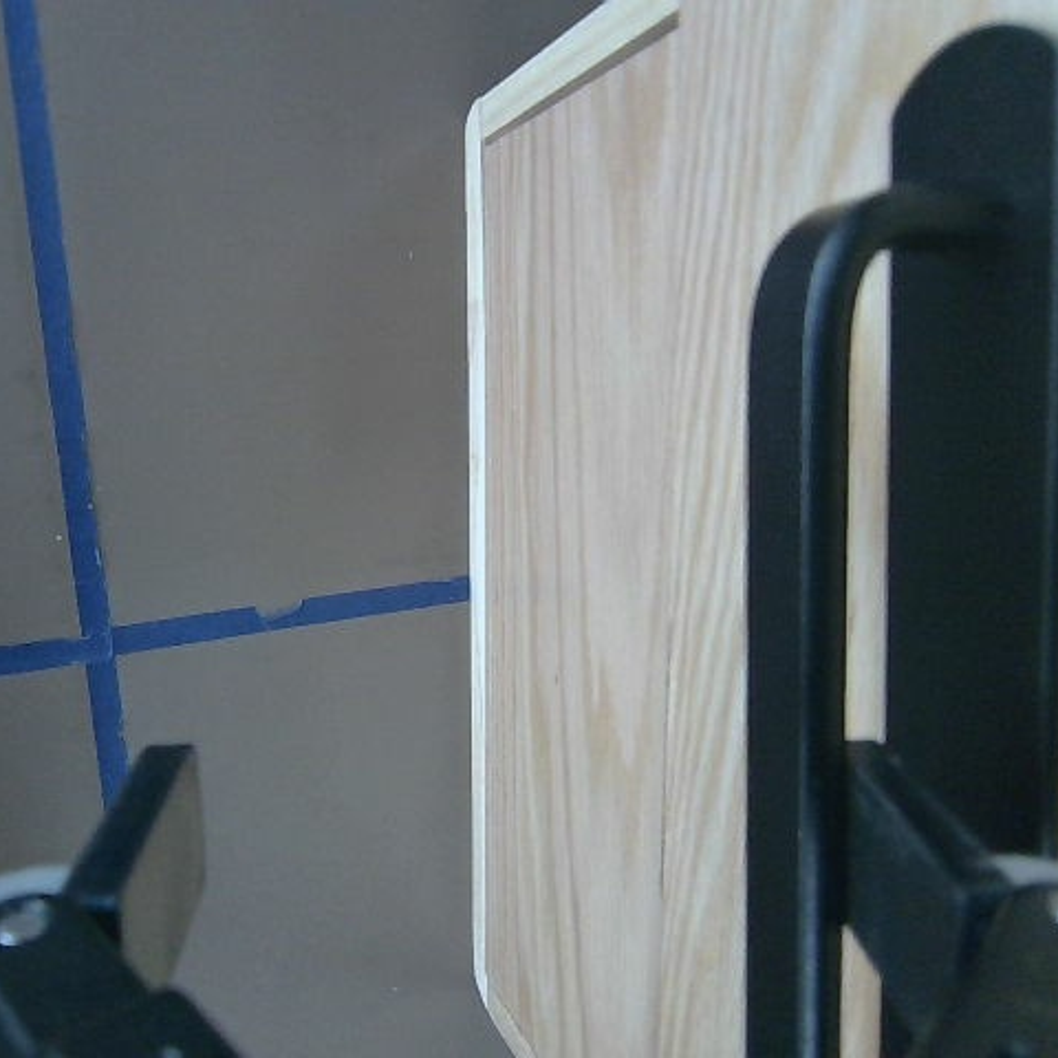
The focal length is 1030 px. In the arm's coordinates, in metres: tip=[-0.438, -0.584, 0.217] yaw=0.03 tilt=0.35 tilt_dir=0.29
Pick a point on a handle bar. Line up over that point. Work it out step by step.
Handle bar: pixel (790, 554)
Going straight down, the gripper lands at: (280, 572)
Offset right in the image ≈ 0.028 m
Offset up in the image ≈ 0.037 m
Image right, in the arm's axes = (cos(yaw), sin(yaw)) = (cos(0.03), sin(0.03)) = (1.000, 0.030)
Image up, in the arm's axes = (-sin(yaw), cos(yaw)) = (-0.030, 1.000)
Move = offset right × image right + offset up × image up = 0.028 × (1.000, 0.030) + 0.037 × (-0.030, 1.000) = (0.027, 0.038) m
Target = tip + move = (-0.438, -0.584) + (0.027, 0.038) = (-0.411, -0.546) m
Distance to move = √(0.027² + 0.038²) = 0.047 m
Lined up to begin with (within 0.02 m)? 0.047 ≥ 0.02, so no
